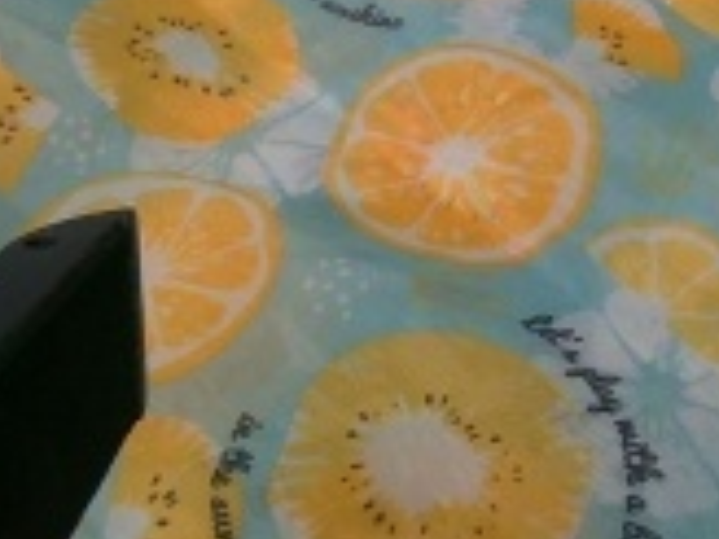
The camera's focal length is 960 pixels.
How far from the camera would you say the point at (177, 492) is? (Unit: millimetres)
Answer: 154 millimetres
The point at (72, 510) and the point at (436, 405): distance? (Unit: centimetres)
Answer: 7.7 centimetres
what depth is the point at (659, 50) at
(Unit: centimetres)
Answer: 18.8 centimetres
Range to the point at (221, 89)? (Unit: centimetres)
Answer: 20.1 centimetres
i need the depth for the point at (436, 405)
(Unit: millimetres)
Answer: 154 millimetres
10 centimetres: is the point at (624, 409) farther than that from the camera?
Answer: yes
